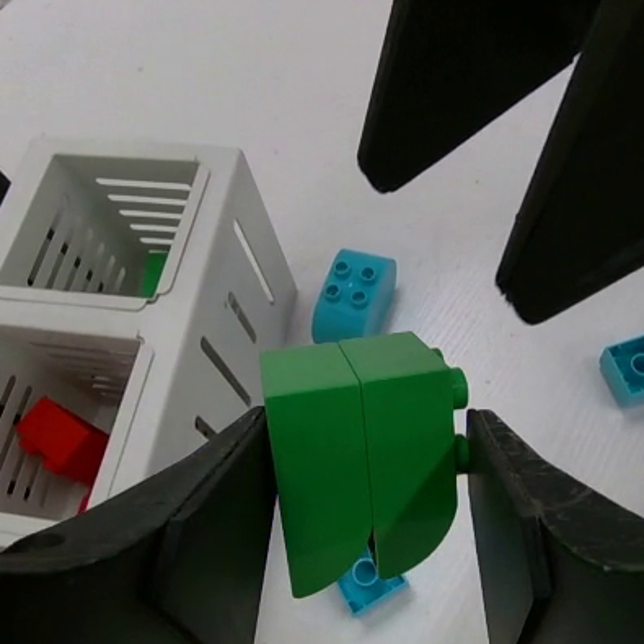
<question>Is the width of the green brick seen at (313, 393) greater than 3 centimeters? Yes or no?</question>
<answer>no</answer>
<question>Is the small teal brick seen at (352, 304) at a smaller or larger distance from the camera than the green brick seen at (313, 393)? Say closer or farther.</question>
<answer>farther</answer>
